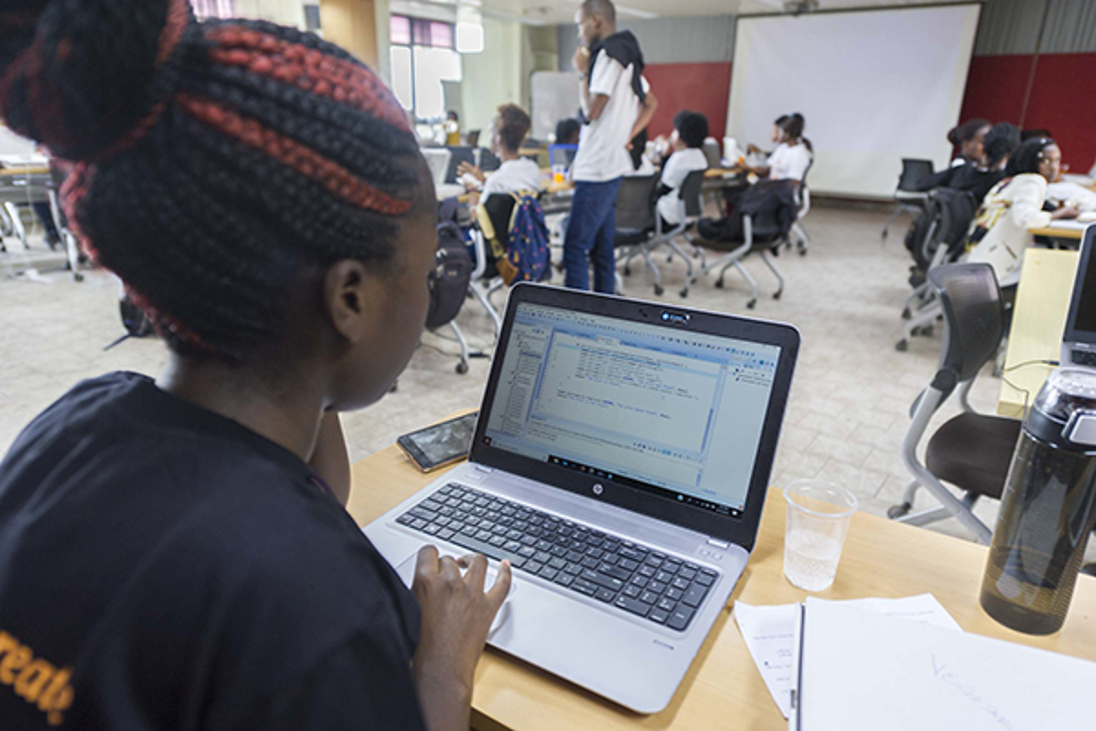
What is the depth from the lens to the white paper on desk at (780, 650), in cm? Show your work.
Opposite edges: (762, 680), (930, 594)
True size across the line of sight ≈ 19.6 cm
Size in the image = √((930 - 762)² + (680 - 594)²) = 189 px
Focal length ≈ 690 px
Depth = focal length · true size / size in the image = 690 · 19.6 / 189 = 71.6 cm
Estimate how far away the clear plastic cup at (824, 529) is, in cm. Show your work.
Opposite edges: (818, 480), (818, 592)
True size across the line of sight ≈ 13.1 cm
Size in the image = 592 - 480 = 112 px
Depth = focal length · true size / size in the image = 690 · 13.1 / 112 = 80.7 cm
